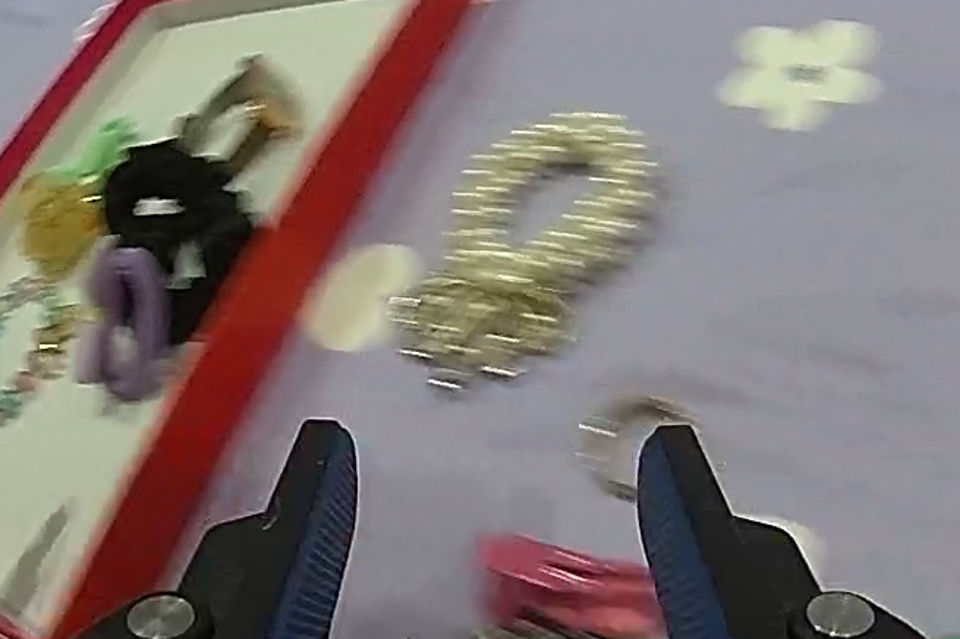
Q: Rotate this image 180 degrees: would the pink clip then appear higher than the pearl scrunchie?
A: Yes.
Q: Suppose the wrist-camera picture is spun 180 degrees. Of the pearl scrunchie or the pink clip, which ends up closer to the image's bottom?
A: The pearl scrunchie.
Q: To bring the camera into contact with one of the pink clip or the pearl scrunchie, which needs more travel?
A: The pearl scrunchie.
Q: Does reaching the pink clip with the camera take a longer move than reaching the pearl scrunchie?
A: No.
